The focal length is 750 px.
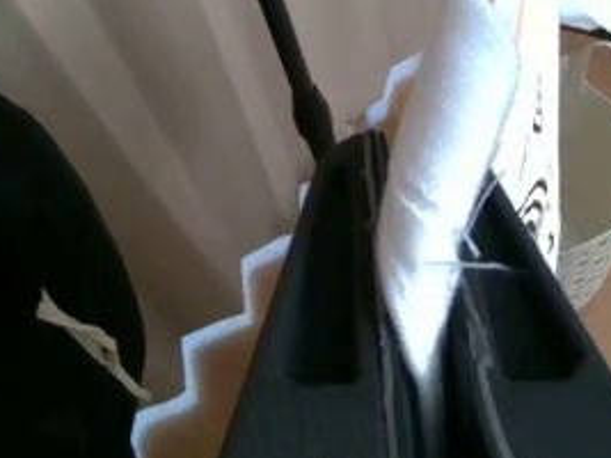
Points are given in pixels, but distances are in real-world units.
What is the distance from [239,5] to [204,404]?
2.267 feet

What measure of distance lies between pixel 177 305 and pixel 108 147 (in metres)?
0.381

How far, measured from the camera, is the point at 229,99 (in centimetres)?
113.2

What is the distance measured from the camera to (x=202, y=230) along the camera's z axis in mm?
1238

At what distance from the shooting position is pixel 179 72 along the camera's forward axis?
102.3 centimetres

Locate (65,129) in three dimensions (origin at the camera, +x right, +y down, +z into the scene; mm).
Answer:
(-291, -123, 924)

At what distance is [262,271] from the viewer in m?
1.428

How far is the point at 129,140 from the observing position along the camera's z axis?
3.328 feet

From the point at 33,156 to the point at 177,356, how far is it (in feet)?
2.710

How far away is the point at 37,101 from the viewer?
87.2cm

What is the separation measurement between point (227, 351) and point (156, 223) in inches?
13.54

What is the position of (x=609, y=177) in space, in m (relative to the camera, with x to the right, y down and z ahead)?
(0.501, -0.086, 1.204)

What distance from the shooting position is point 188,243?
4.030 ft

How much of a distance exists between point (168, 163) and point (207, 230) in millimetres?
182

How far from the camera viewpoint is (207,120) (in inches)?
43.90

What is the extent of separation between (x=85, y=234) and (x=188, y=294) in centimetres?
67.0

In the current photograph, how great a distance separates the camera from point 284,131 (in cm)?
128.2

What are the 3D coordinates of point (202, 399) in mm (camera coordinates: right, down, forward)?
(-178, 297, 1348)
